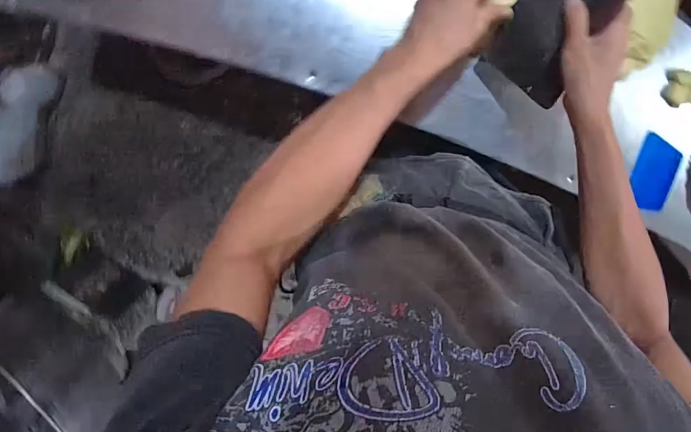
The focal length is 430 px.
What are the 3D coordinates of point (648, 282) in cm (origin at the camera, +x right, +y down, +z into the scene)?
(27.8, 6.2, 32.0)

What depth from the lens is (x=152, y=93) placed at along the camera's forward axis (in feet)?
4.476

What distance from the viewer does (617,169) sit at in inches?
13.71

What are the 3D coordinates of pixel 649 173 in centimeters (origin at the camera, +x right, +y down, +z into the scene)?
(48.1, -7.3, 55.4)

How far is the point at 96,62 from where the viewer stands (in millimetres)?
1333

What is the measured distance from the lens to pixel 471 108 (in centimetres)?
56.0

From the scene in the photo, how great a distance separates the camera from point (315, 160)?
339mm

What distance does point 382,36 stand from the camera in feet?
1.768

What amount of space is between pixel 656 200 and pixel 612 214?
13.25 inches

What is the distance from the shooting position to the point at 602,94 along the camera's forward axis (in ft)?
1.138

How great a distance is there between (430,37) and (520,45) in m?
0.145

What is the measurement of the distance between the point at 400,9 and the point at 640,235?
0.407 meters

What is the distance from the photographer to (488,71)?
532mm

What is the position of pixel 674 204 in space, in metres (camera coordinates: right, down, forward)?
(0.554, -0.025, 0.570)

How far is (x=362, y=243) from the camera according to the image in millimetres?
339
